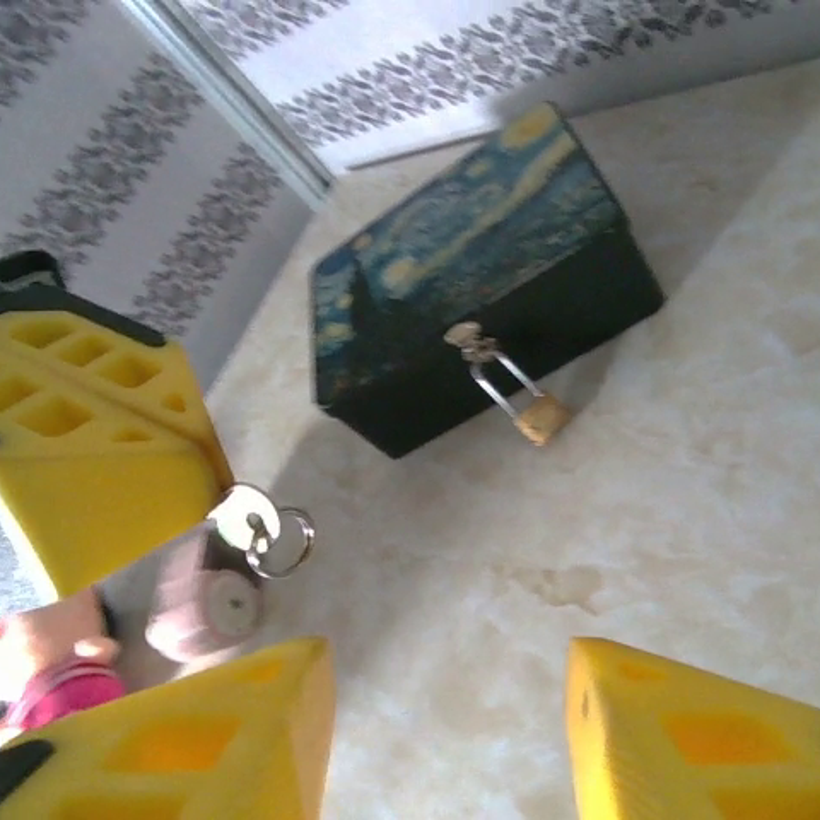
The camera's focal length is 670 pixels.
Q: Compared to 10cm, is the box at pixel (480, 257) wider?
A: yes
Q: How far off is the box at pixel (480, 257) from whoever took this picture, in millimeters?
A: 454
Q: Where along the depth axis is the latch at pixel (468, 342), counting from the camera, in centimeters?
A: 44.1
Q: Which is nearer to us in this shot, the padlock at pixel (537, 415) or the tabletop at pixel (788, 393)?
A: tabletop
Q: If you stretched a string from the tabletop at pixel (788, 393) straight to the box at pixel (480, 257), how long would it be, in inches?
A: 8.2
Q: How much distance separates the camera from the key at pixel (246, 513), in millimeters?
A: 139
